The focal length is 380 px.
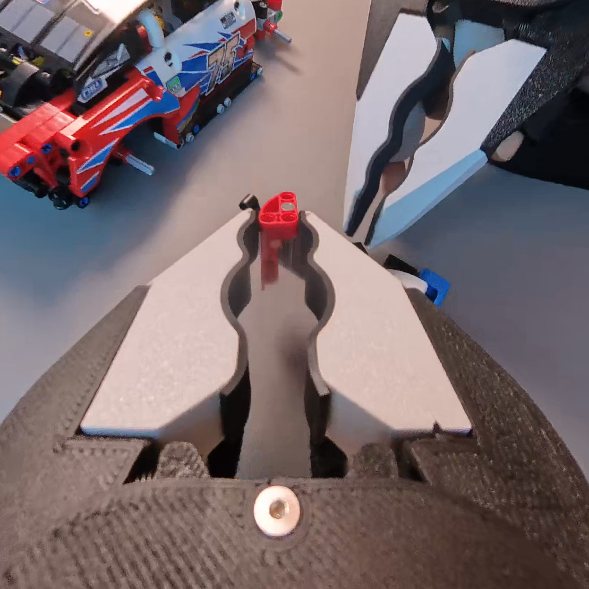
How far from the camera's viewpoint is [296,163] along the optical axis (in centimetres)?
23.0

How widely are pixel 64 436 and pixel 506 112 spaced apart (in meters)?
0.172

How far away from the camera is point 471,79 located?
14.9 cm

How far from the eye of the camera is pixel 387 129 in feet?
0.546

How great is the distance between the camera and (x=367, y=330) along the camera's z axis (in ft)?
0.280

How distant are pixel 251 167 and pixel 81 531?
203 mm

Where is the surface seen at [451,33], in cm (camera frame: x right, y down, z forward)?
(7.1, -11.9, 16.1)

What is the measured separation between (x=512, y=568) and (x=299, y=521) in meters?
0.026

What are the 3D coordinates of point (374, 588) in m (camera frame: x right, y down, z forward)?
(0.009, 0.033, 0.048)

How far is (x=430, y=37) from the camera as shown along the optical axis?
0.154 metres

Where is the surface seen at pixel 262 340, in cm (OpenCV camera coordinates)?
(-1.6, 2.0, 18.6)

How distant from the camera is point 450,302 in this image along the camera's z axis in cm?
21.5

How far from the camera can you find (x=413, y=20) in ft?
0.513

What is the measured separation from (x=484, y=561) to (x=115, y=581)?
44 mm

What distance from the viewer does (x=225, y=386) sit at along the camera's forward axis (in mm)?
73

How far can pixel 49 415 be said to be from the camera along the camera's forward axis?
6.7 cm
